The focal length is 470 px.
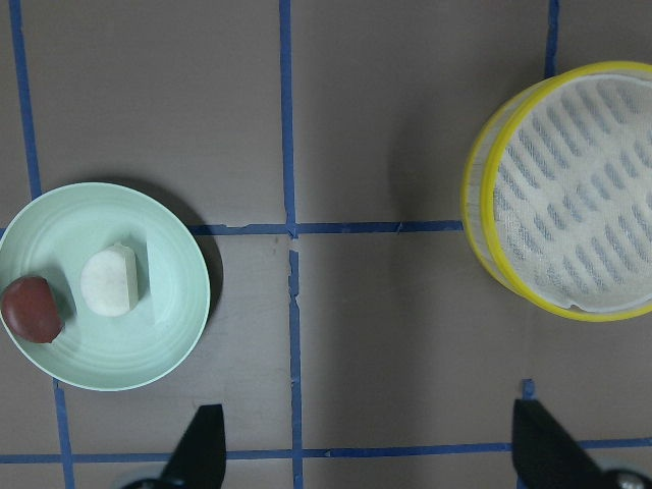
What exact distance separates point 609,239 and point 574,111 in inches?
4.86

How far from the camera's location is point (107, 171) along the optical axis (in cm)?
44.8

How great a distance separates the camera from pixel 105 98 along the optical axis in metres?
0.437

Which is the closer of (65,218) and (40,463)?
(65,218)

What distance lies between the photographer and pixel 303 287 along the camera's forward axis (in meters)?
0.472

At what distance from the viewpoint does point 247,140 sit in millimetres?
447

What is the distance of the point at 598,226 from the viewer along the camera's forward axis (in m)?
0.437

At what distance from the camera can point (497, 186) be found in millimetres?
428

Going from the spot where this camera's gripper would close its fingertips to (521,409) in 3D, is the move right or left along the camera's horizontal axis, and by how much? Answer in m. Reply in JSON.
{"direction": "right", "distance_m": 0.046}

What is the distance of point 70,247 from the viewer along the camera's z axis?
1.492ft

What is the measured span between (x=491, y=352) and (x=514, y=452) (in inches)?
14.26

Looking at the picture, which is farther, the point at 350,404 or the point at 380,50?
the point at 350,404

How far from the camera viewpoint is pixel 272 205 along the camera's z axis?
0.458 meters

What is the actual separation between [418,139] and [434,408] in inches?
10.93

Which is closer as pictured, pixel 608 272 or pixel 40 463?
pixel 608 272

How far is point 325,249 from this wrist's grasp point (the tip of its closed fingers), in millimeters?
311

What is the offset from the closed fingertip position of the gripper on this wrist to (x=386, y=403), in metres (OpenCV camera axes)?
(0.048, 0.108, 0.335)

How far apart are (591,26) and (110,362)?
56.1 cm

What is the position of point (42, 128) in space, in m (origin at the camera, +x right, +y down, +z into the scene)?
(-0.267, -0.110, 0.440)

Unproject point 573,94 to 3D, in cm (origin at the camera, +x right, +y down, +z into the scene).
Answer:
(21.5, -13.4, 41.5)

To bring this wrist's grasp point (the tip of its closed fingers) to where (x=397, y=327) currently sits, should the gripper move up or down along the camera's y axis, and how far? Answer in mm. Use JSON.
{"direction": "down", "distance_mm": 25}

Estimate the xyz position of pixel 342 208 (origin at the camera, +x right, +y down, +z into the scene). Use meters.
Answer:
(0.014, -0.037, 0.460)

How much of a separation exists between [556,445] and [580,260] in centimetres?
36.5

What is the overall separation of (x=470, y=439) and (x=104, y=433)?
0.386 metres

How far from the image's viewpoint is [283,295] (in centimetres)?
47.3
